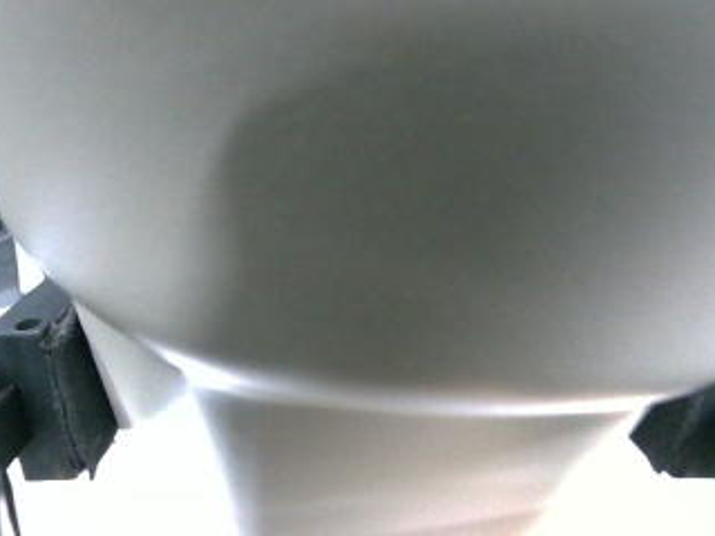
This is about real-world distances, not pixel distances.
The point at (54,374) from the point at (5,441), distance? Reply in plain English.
Measured in 3D, the distance from the point at (54,374) to the point at (5,441) is 1.1 cm.
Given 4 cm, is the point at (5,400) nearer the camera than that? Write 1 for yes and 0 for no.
0
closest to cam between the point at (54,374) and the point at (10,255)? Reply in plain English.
In the comparison between the point at (54,374) and the point at (10,255), the closer to the camera is the point at (54,374).
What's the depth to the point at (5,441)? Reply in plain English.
Looking through the camera, the point at (5,441) is about 6.5 cm away.
